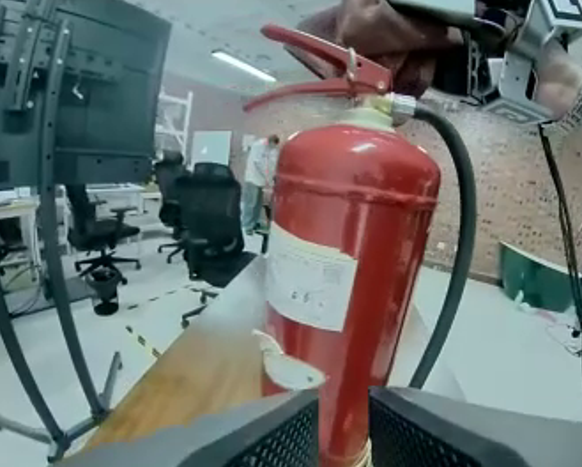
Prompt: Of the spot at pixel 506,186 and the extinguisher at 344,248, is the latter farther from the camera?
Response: no

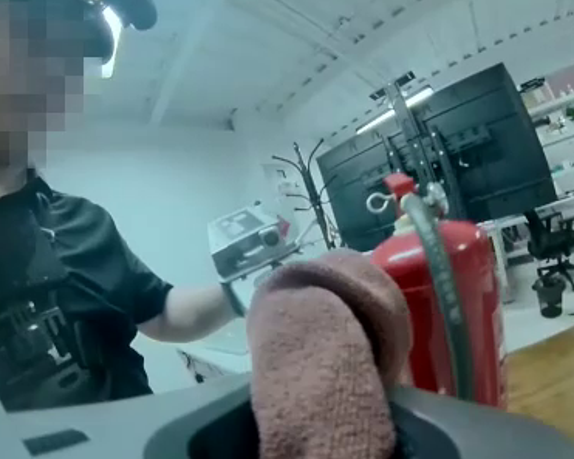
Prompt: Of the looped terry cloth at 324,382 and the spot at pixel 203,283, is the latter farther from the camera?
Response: yes

